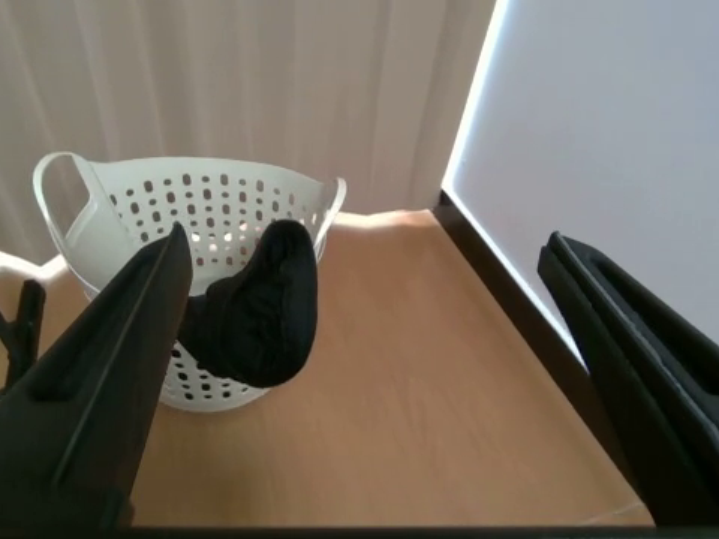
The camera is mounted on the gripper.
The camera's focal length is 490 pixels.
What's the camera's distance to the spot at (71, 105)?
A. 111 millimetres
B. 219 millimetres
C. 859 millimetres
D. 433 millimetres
C
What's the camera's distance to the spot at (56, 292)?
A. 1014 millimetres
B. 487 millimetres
A
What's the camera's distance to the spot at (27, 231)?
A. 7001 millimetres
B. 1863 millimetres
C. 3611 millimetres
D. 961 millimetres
D
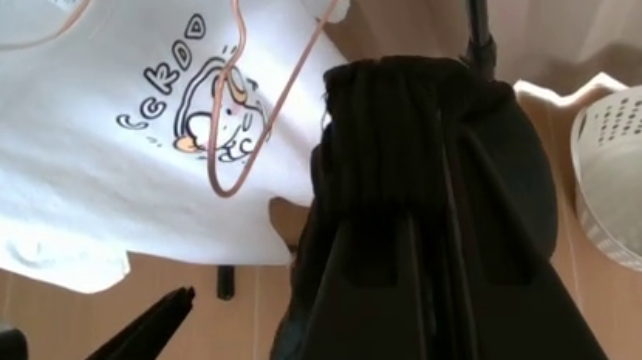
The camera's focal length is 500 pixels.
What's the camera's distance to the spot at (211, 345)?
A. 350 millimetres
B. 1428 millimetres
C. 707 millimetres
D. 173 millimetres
B
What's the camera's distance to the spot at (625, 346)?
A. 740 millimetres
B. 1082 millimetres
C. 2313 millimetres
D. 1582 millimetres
B
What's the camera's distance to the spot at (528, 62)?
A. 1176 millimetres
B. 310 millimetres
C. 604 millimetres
A
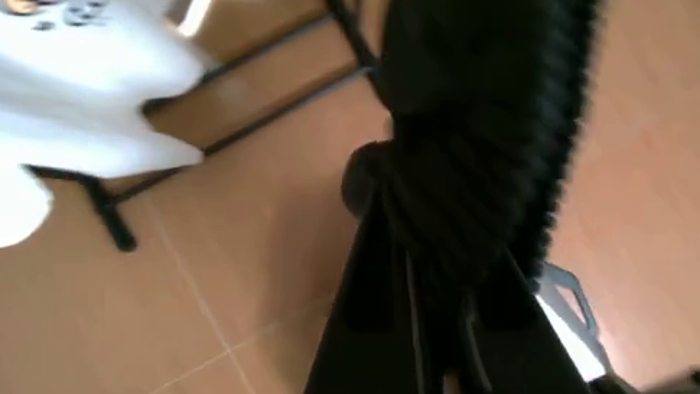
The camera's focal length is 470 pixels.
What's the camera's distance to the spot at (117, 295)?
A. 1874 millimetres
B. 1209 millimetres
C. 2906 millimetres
B
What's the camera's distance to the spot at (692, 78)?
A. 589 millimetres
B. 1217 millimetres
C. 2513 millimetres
B
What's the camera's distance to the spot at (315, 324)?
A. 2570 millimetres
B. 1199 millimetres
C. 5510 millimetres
B
